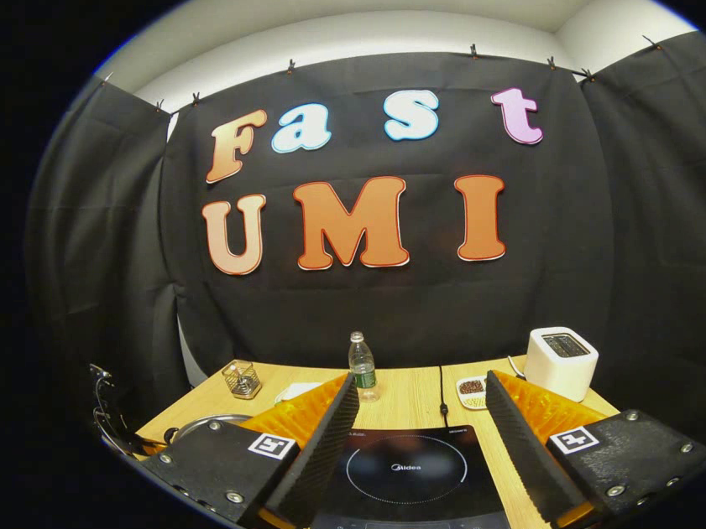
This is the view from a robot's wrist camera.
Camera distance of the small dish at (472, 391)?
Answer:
About 530 millimeters.
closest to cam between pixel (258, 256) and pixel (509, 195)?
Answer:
Pixel (509, 195).
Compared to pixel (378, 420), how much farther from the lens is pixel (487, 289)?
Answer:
About 212 millimeters.
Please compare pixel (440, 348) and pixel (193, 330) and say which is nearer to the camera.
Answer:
Pixel (440, 348).
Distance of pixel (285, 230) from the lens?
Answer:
About 833 millimeters.
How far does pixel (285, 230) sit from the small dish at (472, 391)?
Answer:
About 741 millimeters.
